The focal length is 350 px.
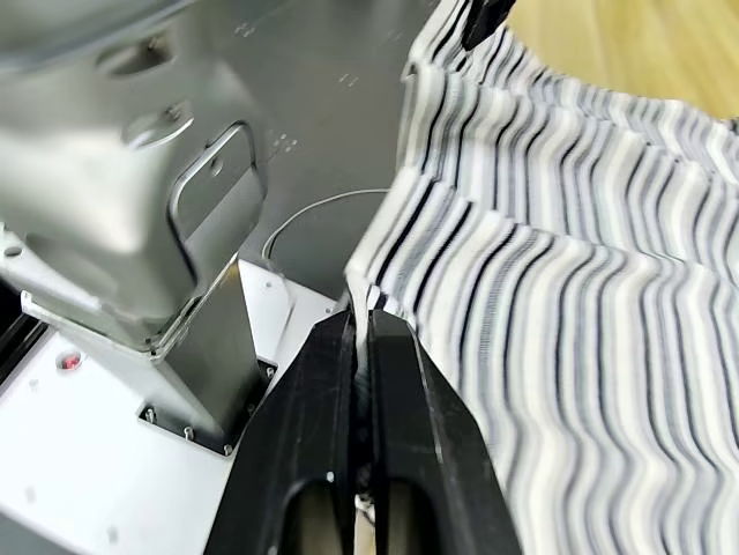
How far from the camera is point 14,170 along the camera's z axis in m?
0.12

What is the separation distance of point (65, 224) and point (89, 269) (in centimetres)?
3.4

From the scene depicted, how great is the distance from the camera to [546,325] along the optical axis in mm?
155

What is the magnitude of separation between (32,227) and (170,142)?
7.4 cm

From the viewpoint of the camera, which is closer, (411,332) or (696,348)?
(411,332)

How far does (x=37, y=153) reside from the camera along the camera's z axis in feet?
0.39

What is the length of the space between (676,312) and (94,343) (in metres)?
0.37

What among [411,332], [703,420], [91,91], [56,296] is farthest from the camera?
[56,296]

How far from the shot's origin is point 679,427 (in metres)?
0.15

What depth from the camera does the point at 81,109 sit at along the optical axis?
111 mm

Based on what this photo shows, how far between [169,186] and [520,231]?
155 millimetres

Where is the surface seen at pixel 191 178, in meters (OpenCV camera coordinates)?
(-0.072, -0.049, 0.144)

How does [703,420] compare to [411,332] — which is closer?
[411,332]

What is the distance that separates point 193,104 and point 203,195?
37 mm

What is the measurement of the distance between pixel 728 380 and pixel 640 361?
0.04 metres

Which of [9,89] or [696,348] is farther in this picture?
[696,348]

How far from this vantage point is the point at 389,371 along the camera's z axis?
6.5 cm

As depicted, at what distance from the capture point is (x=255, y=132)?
0.583 ft

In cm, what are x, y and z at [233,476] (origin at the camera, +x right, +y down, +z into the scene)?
(-2.1, 2.8, 5.6)

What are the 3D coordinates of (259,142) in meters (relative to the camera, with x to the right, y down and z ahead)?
(-0.057, -0.082, 0.185)

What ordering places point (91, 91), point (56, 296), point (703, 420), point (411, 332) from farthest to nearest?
1. point (56, 296)
2. point (703, 420)
3. point (91, 91)
4. point (411, 332)

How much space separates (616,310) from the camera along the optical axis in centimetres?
16.3

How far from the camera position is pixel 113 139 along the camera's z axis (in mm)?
121
